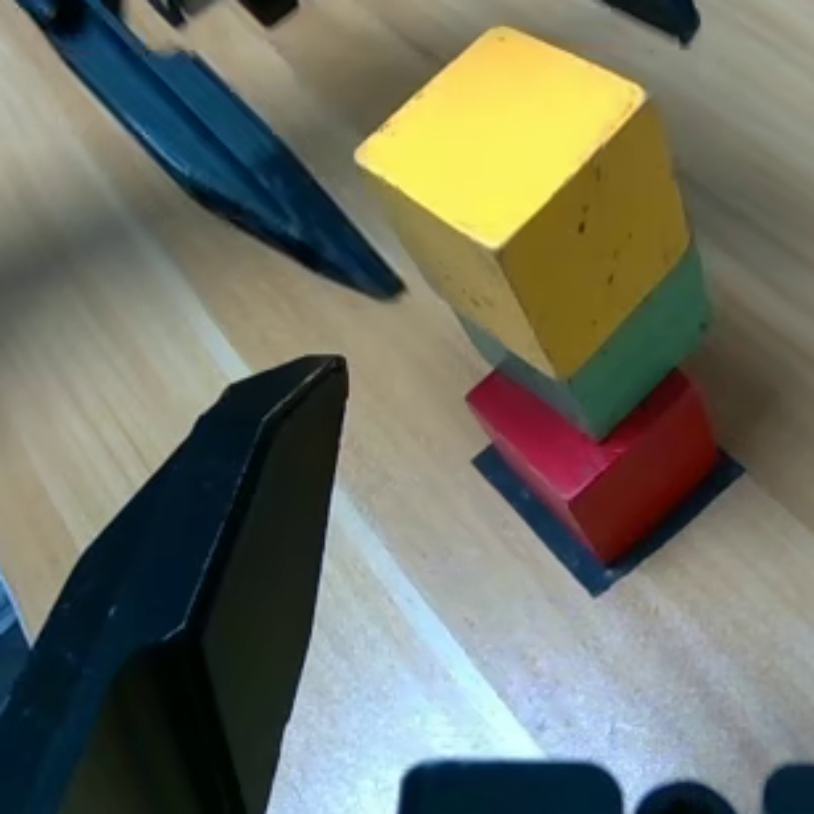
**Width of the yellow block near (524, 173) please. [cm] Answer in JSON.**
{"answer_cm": 5.7}

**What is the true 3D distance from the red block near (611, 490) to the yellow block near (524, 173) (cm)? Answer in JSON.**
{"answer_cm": 8.5}

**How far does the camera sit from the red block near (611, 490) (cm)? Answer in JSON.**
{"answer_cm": 23.2}

